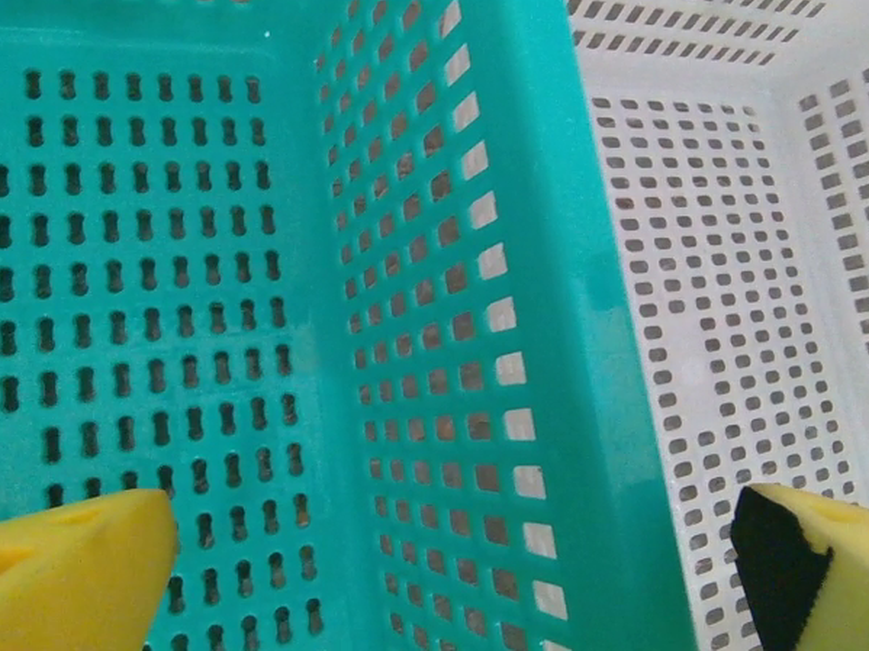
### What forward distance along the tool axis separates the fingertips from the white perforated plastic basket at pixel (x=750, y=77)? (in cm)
It's 23 centimeters.

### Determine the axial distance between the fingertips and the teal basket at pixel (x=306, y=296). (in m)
Estimated 0.10 meters.

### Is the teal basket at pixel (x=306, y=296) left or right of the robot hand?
I'd say left.

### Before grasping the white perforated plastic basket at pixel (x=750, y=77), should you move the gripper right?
yes

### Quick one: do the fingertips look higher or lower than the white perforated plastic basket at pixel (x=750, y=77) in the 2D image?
In the 2D image, the fingertips appear lower than the white perforated plastic basket at pixel (x=750, y=77).

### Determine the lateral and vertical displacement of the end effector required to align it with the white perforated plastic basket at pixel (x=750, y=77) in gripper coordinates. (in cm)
The gripper should go 15 centimeters right and 5 centimeters up.

